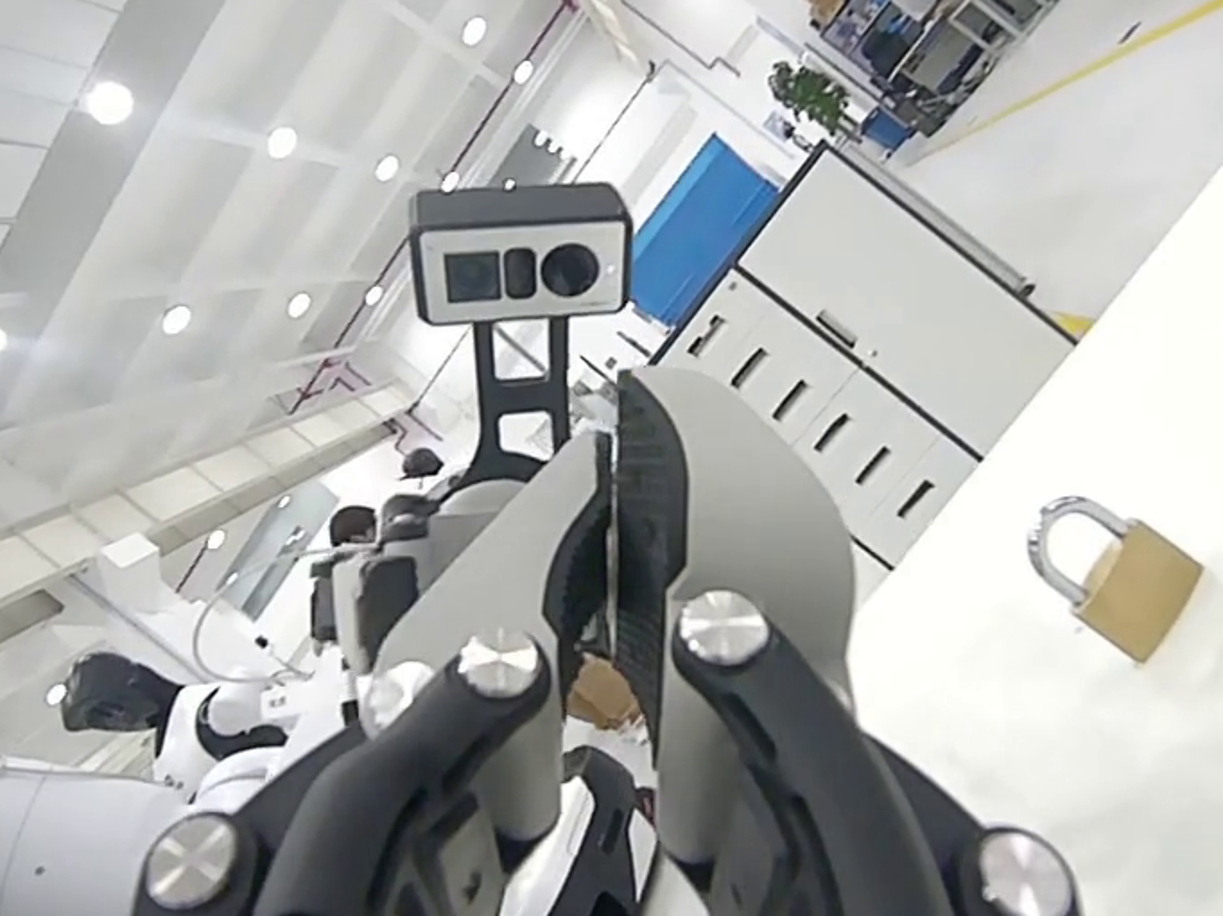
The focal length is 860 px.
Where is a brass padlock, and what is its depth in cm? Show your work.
Position in the image: (1137, 588)
Edge pixels: (1074, 611), (1140, 523)
Span in the image = sqrt((1140 - 1074)^2 + (611 - 523)^2) = 110 px
Real span ≈ 4.1 cm
Depth = focal length * real span / span in the image = 860 * 4.1 / 110 = 32.1 cm
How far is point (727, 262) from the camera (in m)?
2.167
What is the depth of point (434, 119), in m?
5.840
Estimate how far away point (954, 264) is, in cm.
212.4
